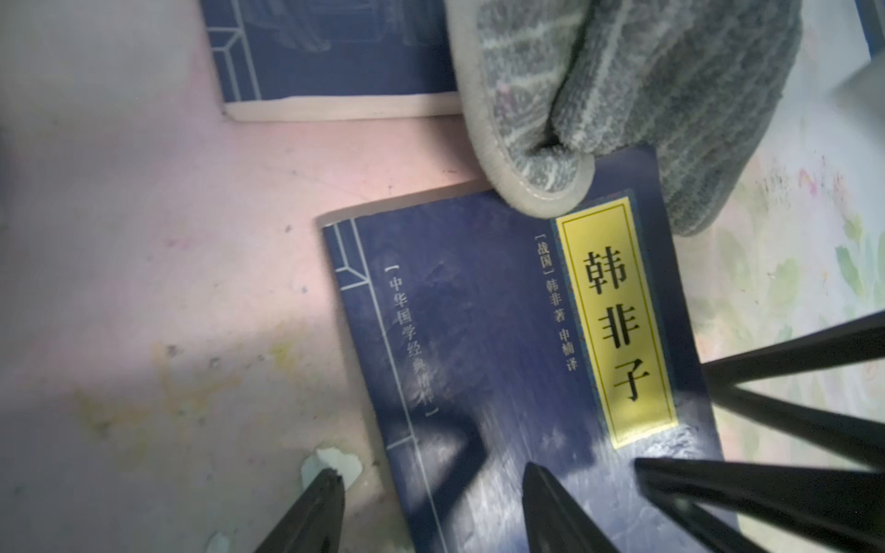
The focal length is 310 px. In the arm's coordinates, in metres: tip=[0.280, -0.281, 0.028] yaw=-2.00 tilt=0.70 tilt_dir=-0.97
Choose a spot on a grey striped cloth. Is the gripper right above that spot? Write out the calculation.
Grey striped cloth: at (622, 96)
Spot straight below the gripper: (429, 467)
Gap right in the image ~ 0.051 m
Gap up in the image ~ 0.108 m
Image right, in the arm's axes = (cos(yaw), sin(yaw)) = (cos(-2.00), sin(-2.00)) = (-0.416, -0.909)
Image up, in the arm's axes = (-sin(yaw), cos(yaw)) = (0.909, -0.416)
Move = gap right * image right + gap up * image up = 0.051 * (-0.416, -0.909) + 0.108 * (0.909, -0.416) = (0.077, -0.091) m
Target = tip + move = (0.280, -0.281) + (0.077, -0.091) = (0.357, -0.372) m
Length of the move = sqrt(0.077**2 + (-0.091)**2) = 0.119 m
Lined up (within 0.02 m)? 0.119 >= 0.02, so no
